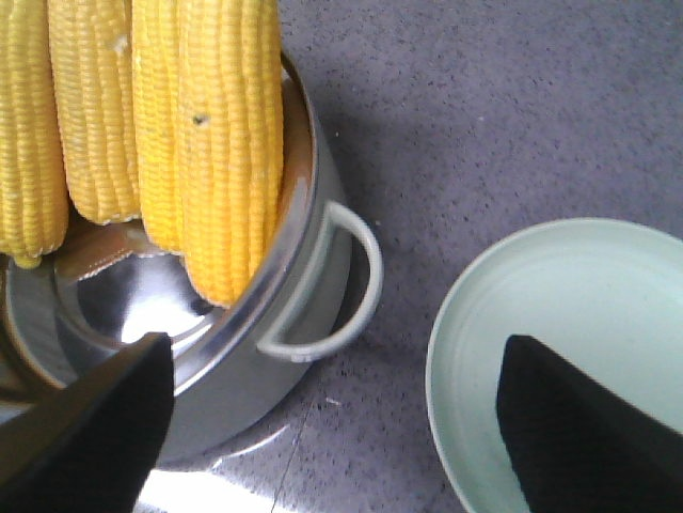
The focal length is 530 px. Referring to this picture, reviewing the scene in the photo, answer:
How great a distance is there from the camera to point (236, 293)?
246 millimetres

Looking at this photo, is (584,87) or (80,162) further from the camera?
(584,87)

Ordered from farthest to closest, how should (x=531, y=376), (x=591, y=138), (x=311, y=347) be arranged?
(x=591, y=138) > (x=311, y=347) > (x=531, y=376)

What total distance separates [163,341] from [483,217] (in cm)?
28.0

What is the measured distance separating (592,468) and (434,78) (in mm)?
361

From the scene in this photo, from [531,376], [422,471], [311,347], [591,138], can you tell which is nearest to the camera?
[531,376]

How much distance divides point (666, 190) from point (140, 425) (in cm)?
36.0

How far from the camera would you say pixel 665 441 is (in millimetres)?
79

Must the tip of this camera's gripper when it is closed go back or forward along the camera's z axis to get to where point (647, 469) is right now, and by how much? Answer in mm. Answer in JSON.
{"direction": "back", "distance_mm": 49}

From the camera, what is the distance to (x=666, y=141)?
1.202 ft

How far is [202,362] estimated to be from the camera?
208 mm

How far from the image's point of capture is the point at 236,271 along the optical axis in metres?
0.244

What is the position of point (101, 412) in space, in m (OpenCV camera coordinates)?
(-0.039, 0.028, 0.087)

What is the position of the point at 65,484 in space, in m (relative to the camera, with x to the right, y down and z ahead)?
(-0.039, 0.035, 0.076)

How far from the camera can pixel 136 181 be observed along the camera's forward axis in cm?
29.2

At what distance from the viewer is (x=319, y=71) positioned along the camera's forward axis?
421 mm

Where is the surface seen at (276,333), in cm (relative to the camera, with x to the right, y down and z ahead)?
(-2.7, 3.9, 22.1)

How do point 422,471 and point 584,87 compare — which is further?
point 584,87

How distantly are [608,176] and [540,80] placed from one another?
0.090 meters

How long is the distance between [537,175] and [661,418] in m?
0.164

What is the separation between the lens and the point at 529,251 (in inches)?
12.68

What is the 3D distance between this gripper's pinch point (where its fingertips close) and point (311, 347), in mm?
97

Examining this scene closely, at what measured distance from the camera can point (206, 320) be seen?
0.325 m

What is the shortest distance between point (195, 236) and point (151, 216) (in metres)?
0.049

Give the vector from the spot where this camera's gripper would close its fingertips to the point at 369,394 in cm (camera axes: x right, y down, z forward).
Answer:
(1.7, 6.4, 20.2)

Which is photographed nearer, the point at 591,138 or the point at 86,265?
the point at 86,265

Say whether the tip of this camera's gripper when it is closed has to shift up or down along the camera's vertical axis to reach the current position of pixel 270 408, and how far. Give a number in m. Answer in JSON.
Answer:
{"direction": "down", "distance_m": 0.063}
